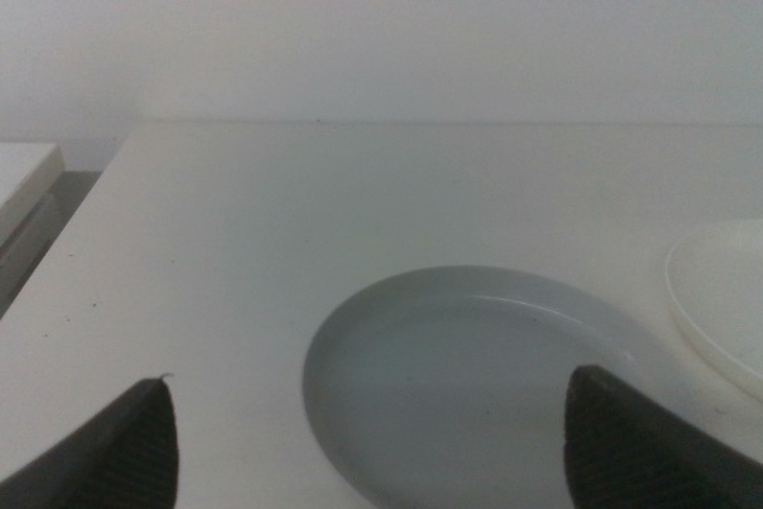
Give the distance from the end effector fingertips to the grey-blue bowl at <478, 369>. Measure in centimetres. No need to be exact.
Roughly 22 cm.
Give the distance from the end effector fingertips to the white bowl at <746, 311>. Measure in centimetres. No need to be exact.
Roughly 34 cm.
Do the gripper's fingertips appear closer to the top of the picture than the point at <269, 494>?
Yes.
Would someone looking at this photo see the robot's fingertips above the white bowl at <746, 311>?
No.
